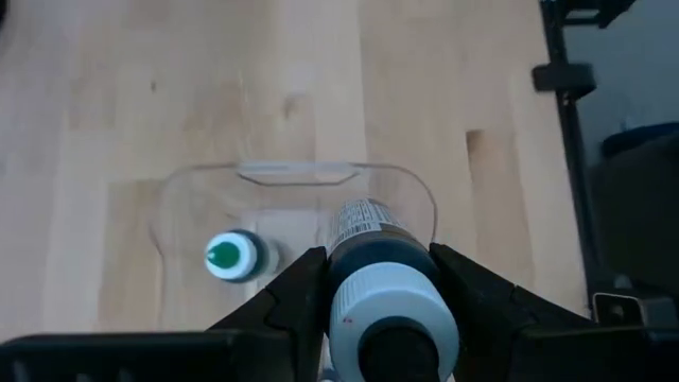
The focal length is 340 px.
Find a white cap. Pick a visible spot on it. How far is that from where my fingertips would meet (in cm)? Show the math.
Where the fingertips would meet: pixel (374, 254), depth ≈ 11.0 cm
White cap: pixel (229, 249), depth ≈ 20.5 cm
Forward = object depth - fingertip depth = 20.5 - 11.0 = 9.5 cm
Right of the fingertips ≈ -7.7 cm
Down from the fingertips ≈ 1.4 cm
Straight-line distance = √(forward² + right² + down²) = √(9.5² + (-7.7)² + 1.4²) = 12.3 cm
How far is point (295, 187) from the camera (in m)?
0.318
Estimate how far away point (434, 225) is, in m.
0.312
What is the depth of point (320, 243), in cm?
30.7
